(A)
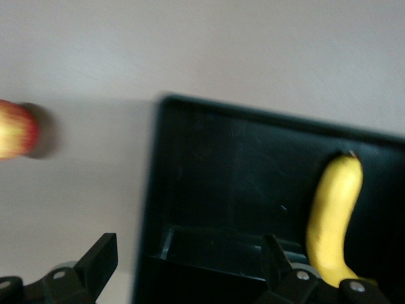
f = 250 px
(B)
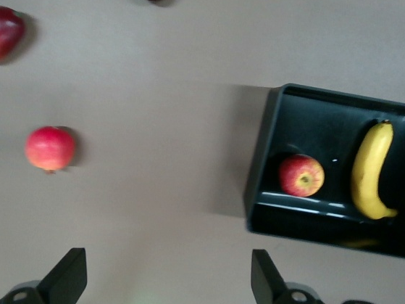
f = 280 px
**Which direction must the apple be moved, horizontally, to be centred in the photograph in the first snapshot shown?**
right

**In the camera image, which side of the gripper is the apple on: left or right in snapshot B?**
right

